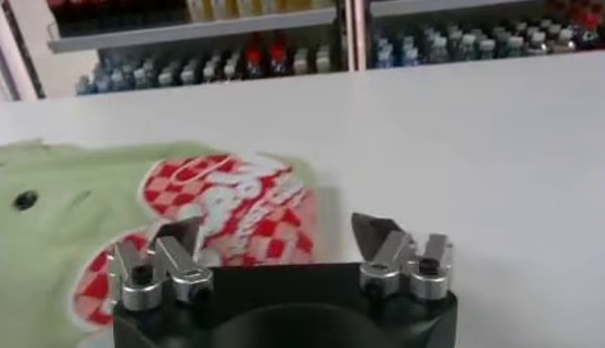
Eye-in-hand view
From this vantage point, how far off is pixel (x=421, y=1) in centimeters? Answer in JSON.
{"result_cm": 120.0}

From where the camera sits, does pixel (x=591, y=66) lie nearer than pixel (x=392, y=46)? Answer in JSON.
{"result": true}

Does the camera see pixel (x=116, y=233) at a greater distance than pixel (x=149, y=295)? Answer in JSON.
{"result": true}

